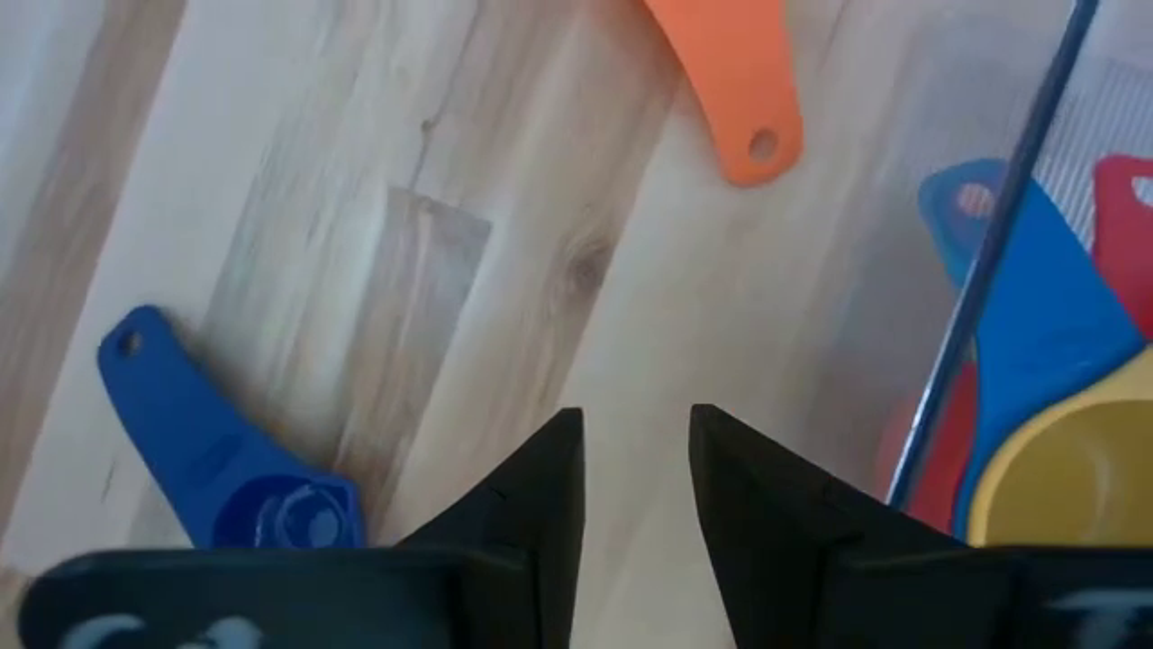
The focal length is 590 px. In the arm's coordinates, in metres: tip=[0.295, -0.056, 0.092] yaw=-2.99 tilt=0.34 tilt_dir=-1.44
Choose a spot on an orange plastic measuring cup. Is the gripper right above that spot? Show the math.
Orange plastic measuring cup: at (730, 82)
Where the gripper would land: (610, 383)
Offset right in the picture: about 0.038 m
Offset up in the picture: about 0.098 m
Picture right, in the arm's axes = (cos(yaw), sin(yaw)) = (cos(-2.99), sin(-2.99)) = (-0.989, -0.151)
Picture up, in the arm's axes = (-sin(yaw), cos(yaw)) = (0.151, -0.989)
Move = offset right * picture right + offset up * picture up = 0.038 * (-0.989, -0.151) + 0.098 * (0.151, -0.989) = (-0.023, -0.103) m
Goal = tip + move = (0.295, -0.056) + (-0.023, -0.103) = (0.272, -0.159) m
Length of the move = sqrt((-0.023)^2 + (-0.103)^2) = 0.106 m
Lined up (within 0.02 m)? 0.106 >= 0.02, so no
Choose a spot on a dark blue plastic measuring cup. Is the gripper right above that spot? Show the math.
Dark blue plastic measuring cup: at (218, 473)
Where the gripper would land: (610, 383)
Offset right in the picture: about -0.131 m
Offset up in the picture: about -0.029 m
Picture right, in the arm's axes = (cos(yaw), sin(yaw)) = (cos(-2.99), sin(-2.99)) = (-0.989, -0.151)
Picture up, in the arm's axes = (-sin(yaw), cos(yaw)) = (0.151, -0.989)
Move = offset right * picture right + offset up * picture up = -0.131 * (-0.989, -0.151) + (-0.029) * (0.151, -0.989) = (0.125, 0.048) m
Goal = tip + move = (0.295, -0.056) + (0.125, 0.048) = (0.420, -0.008) m
Length of the move = sqrt(0.125^2 + 0.048^2) = 0.134 m
Lined up (within 0.02 m)? 0.134 >= 0.02, so no
